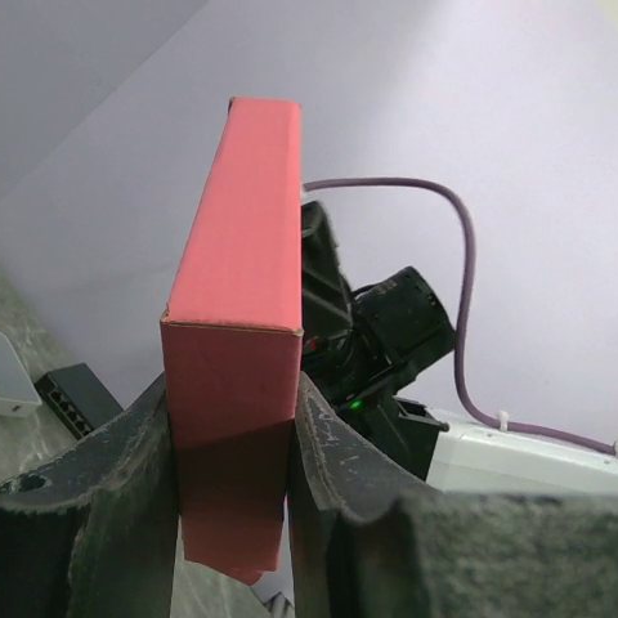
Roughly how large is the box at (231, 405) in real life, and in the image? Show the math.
True size ≈ 14.3 cm
Edges: (231, 102), (231, 576)
Apparent size = 576 − 102 = 474 px
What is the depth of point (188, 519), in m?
0.13
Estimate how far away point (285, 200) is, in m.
0.13
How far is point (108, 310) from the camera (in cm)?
82.1
